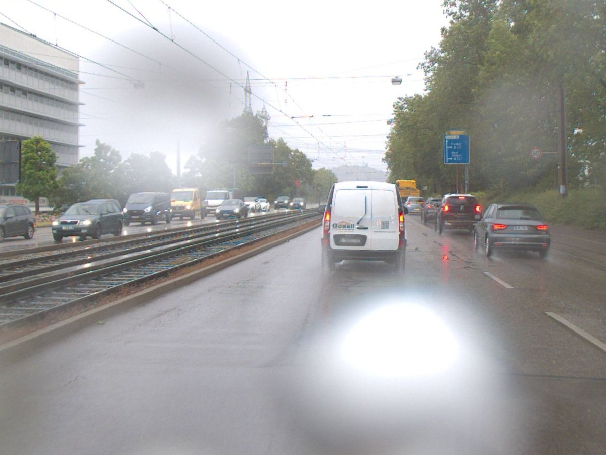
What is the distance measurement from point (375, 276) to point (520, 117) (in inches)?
1399

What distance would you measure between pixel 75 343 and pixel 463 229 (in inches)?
1056

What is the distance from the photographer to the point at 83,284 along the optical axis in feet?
56.9

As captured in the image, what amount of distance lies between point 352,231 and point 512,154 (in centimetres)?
4481

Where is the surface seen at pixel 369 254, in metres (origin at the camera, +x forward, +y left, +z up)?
(15.83, -1.30, -0.51)

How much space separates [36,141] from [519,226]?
56628 millimetres

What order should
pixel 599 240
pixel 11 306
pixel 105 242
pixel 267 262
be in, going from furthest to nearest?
pixel 105 242 > pixel 599 240 > pixel 267 262 > pixel 11 306

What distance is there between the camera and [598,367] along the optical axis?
24.5 feet

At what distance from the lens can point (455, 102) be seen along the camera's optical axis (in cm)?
5759

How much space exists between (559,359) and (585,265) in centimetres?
1319

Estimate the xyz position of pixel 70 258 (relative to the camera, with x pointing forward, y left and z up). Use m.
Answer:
(24.33, 6.79, -0.85)

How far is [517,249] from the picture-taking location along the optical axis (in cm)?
2063

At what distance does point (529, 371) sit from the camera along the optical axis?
7.28m

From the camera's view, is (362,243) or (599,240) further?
(599,240)

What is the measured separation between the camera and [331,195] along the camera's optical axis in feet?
52.4

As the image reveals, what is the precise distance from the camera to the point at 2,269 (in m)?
20.5

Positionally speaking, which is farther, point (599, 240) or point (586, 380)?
point (599, 240)

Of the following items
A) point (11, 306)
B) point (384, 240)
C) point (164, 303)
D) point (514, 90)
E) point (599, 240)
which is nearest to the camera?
point (164, 303)

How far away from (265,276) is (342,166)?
2.52 metres

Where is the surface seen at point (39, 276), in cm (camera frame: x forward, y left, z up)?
(1879, 591, -105)

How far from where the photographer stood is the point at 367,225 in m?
15.9

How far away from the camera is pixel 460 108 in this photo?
190 feet
